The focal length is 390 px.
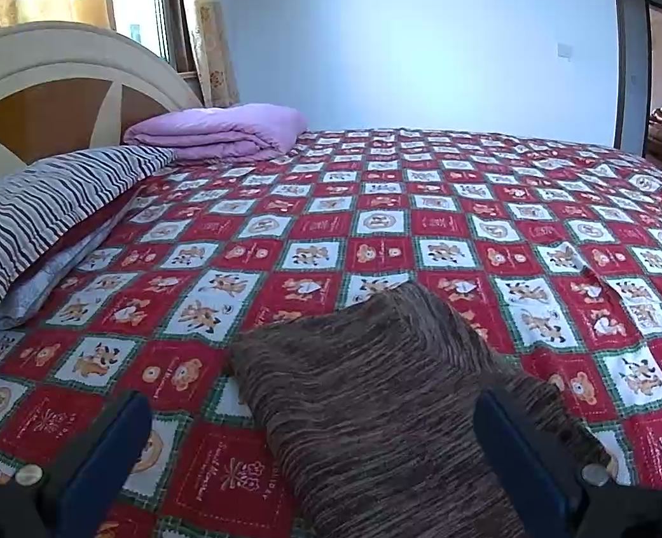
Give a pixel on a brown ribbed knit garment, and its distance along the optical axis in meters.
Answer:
(384, 432), 0.247 meters

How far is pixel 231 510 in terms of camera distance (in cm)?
22.1

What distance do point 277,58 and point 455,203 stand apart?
178.5 centimetres

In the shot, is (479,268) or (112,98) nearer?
(479,268)

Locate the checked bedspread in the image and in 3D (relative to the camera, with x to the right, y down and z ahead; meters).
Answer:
(606, 254), at (0.439, -0.026, 0.507)

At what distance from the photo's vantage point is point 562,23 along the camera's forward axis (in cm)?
171.0

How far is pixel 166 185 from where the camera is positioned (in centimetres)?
93.5

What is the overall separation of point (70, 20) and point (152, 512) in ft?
4.31

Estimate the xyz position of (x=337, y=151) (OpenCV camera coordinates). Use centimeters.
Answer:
(2.3, -35.2, 113.2)

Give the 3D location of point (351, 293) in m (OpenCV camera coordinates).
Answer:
(0.024, 0.029, 0.461)

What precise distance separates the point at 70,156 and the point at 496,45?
2.22 meters

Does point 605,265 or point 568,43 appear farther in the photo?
point 568,43

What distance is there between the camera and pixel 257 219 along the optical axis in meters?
0.67

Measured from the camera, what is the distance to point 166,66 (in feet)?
4.29

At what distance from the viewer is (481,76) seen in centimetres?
196.0

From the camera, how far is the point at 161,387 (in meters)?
0.32

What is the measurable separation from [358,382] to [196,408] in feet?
0.46

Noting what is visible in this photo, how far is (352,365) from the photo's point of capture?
312mm

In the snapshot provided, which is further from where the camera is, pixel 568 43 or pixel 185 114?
pixel 568 43
